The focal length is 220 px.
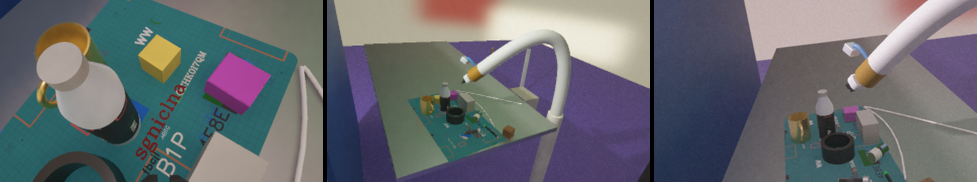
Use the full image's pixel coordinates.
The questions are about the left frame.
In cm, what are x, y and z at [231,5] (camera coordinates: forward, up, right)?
(35.4, 13.8, 11.1)

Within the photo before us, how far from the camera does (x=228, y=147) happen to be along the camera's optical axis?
0.21m

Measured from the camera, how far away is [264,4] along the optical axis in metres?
0.35

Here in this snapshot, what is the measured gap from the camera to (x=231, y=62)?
0.28m

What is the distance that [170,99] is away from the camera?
30.1 centimetres

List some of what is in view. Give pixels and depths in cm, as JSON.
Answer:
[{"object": "block", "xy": [160, 58], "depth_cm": 27.9}, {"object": "bottle", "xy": [89, 93], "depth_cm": 15.0}]

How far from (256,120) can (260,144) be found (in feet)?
0.10

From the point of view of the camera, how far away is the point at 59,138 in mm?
287

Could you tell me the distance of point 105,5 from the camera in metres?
0.37

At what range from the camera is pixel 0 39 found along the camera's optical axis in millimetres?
356

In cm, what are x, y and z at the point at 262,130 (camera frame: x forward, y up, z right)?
(28.1, -4.8, 12.1)

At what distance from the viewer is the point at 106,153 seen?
0.912 feet
